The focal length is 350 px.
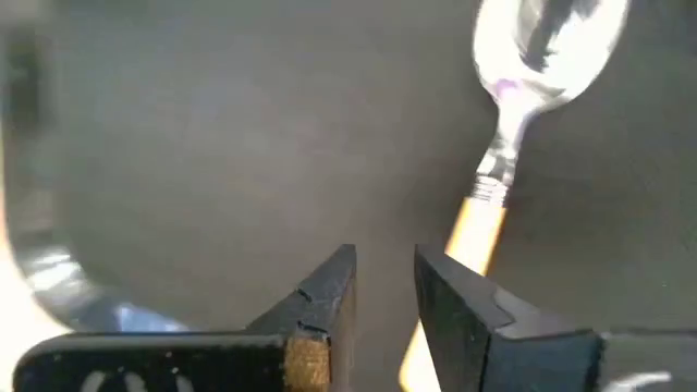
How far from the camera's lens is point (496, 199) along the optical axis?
0.481 feet

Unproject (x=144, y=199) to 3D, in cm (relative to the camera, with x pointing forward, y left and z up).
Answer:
(21.4, 12.9, -0.2)

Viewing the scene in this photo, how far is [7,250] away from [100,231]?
0.238 ft

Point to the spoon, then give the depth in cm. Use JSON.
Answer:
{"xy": [512, 152], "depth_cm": 14.2}

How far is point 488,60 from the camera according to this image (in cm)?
13.6

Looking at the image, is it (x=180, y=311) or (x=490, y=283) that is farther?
(x=180, y=311)

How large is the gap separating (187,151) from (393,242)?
0.124 m

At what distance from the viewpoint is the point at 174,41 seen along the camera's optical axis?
18.6cm

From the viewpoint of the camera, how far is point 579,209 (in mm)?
137

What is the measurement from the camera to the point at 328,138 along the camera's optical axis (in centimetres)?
16.7

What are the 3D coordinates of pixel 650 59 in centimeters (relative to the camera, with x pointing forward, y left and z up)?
(12.2, -10.3, 4.8)

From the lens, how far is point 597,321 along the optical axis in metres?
0.142

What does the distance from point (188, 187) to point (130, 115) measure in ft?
0.186

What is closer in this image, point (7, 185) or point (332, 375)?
point (332, 375)

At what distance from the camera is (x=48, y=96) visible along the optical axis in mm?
222

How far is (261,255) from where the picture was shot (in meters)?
0.191

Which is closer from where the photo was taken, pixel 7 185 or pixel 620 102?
pixel 620 102

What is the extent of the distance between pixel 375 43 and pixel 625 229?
0.124 m
